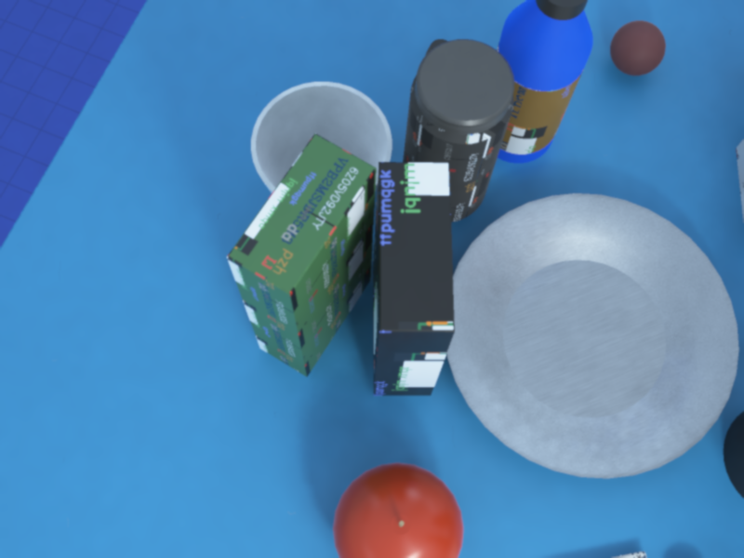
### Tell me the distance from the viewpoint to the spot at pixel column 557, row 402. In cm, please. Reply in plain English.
The spot at pixel column 557, row 402 sits about 63.3 cm away.

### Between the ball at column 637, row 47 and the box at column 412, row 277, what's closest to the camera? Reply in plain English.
I'd say the box.

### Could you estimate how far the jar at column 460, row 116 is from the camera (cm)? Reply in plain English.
About 53.9 cm from the camera.

